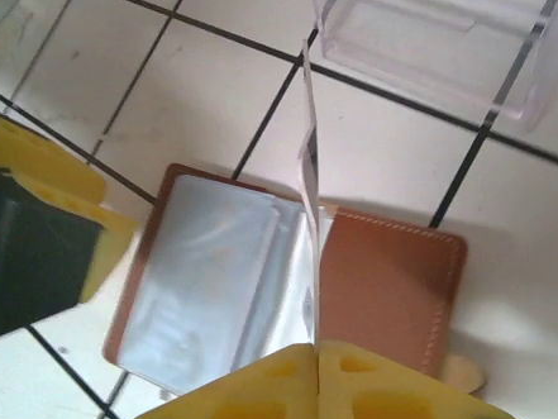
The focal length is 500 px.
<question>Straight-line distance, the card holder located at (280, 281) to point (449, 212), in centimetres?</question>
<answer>About 8 cm, straight-line.</answer>
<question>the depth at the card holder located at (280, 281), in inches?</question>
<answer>Somewhere near 9 in.</answer>
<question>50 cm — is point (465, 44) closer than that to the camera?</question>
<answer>yep</answer>
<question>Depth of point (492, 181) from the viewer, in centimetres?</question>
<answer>It's roughly 20 cm from the lens.</answer>
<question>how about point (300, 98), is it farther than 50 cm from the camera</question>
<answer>nope</answer>
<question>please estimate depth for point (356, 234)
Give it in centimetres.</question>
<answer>Looks like 20 cm.</answer>
